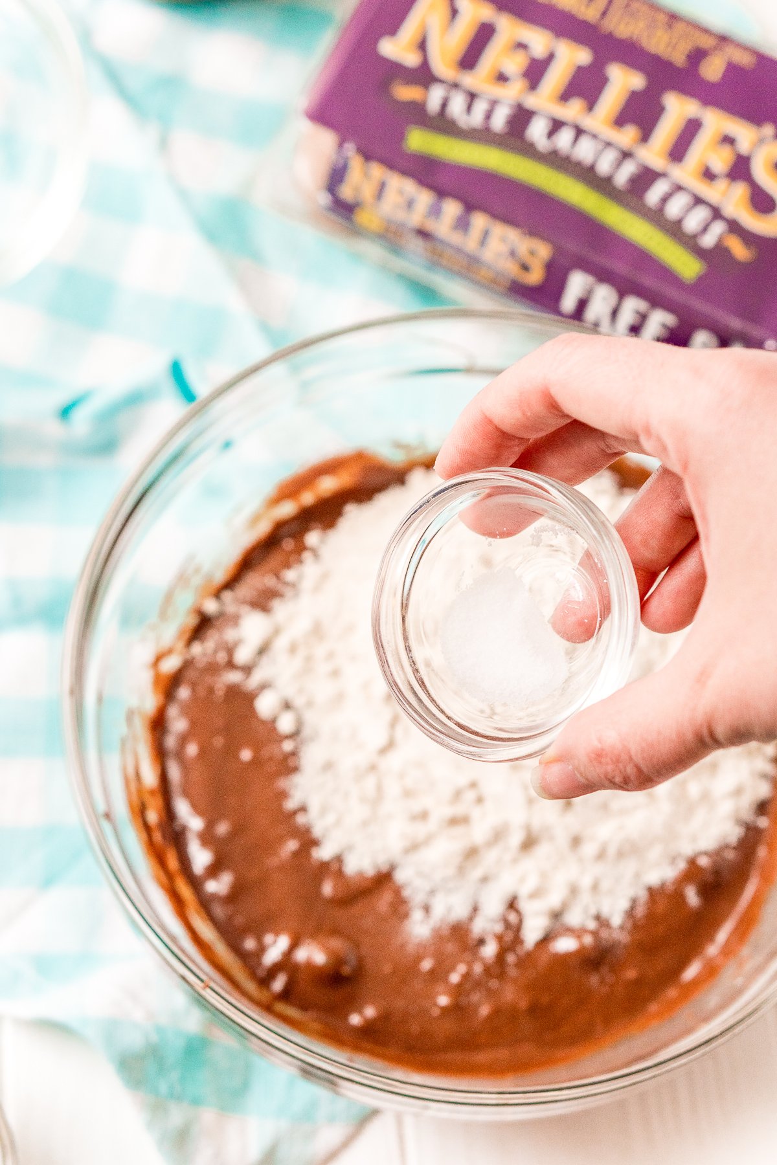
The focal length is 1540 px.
**Question:** Any idea how wide the pile of salt seen at (502, 643) is? Measure in inches.
**Answer:** About 0.9 inches, judging by the image.

**Question:** How wide does the hand have to open to take the rim of glass bowl seen at (401, 589)? Measure in inches.
**Answer:** Around 2.5 inches, I'd say.

**Question:** Determine whether the small glass bowl seen at (552, 589) is wider than 1 inch.
**Answer:** Yes.

**Question:** Give me the depth of the pile of salt seen at (502, 643). Measure in inches.
**Answer:** 13.4 inches from the camera.

